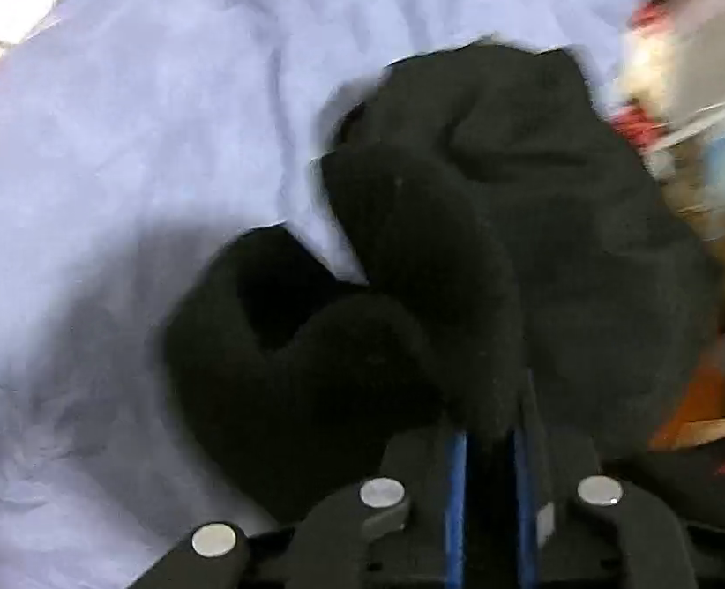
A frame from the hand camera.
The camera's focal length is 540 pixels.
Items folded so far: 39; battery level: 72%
Based on this photo, what's the distance between the lilac sheet at pixel (51, 239) and the point at (563, 204)? Give it in meters. Answer in JSON.
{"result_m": 0.446}

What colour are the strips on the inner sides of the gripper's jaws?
Blue.

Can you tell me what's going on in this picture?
A gripper is holding up a piece of dark, soft fabric above a pale cloth, with some blurry clutter off to the right.

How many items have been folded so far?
39 items

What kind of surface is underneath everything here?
It's a wrinkled, pale bluish-purple cloth.

How far away from the viewer does the lilac sheet at pixel (51, 239) sit? Give it in meters. Answer in JSON.
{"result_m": 0.367}

